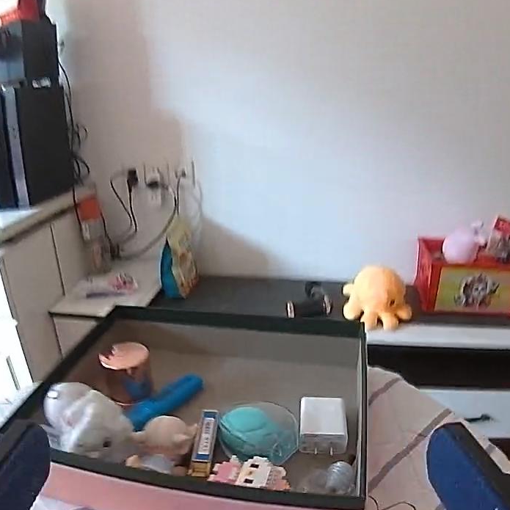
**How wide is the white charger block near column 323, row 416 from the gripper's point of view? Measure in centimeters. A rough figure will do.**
4 centimeters or so.

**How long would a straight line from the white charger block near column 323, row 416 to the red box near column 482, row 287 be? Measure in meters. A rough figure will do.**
They're about 1.05 meters apart.

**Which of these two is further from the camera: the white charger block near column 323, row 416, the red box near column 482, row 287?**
The red box is more distant.

